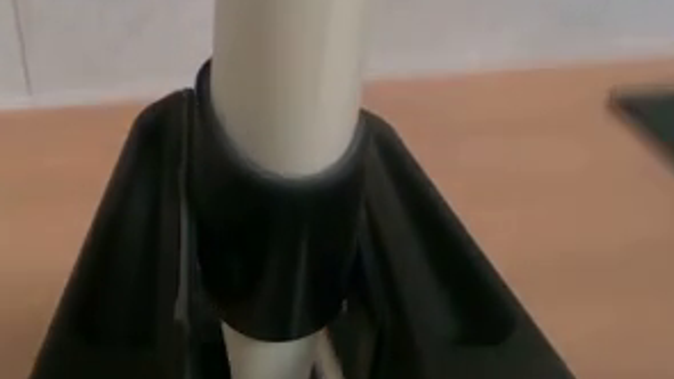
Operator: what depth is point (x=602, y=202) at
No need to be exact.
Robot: 62 centimeters
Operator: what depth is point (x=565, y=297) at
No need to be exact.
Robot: 52 centimeters
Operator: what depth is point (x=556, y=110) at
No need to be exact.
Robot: 73 centimeters
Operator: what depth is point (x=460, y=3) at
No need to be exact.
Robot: 72 centimeters
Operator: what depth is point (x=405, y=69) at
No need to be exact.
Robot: 75 centimeters
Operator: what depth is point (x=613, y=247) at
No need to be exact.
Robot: 58 centimeters
